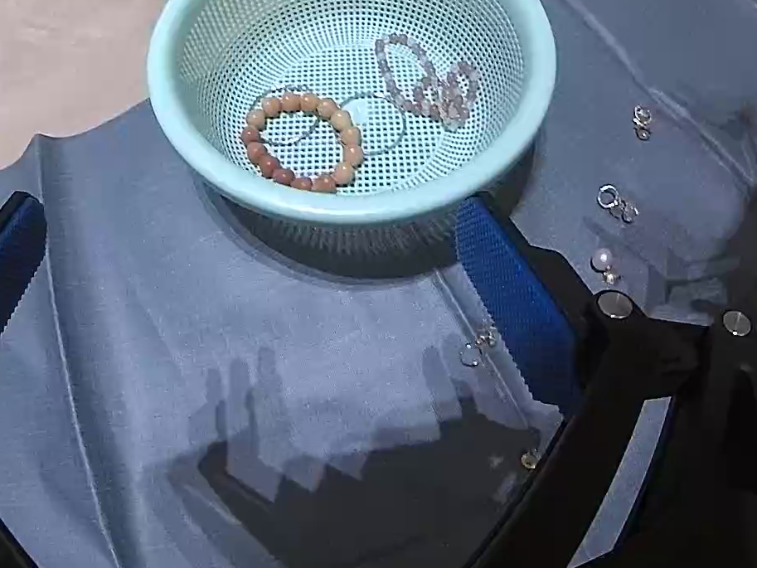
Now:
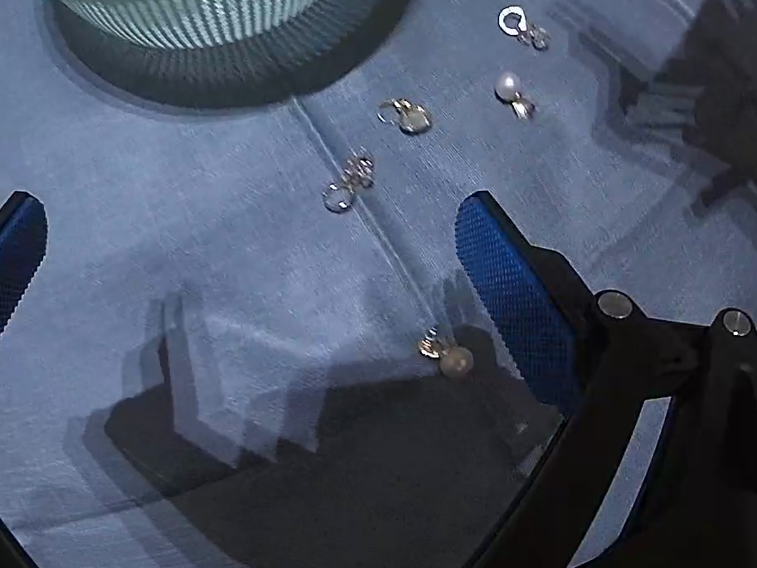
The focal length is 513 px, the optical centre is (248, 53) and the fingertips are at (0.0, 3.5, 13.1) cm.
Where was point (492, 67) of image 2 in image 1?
[590, 240]
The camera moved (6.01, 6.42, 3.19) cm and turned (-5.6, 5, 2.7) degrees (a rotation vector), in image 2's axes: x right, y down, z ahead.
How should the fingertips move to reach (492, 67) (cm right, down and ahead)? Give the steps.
Same point in image 1: (590, 240)
Lens distortion: too large to triangulate
Depth ≈ 21.1 cm
Right of the camera ≈ 10.9 cm
Down from the camera ≈ 0.6 cm
Offset = (right, down, depth) − fingertips = (10.9, 0.6, 21.1) − (0.0, 3.5, 13.1) = (10.9, -2.9, 8.0) cm
Between the fingers? no
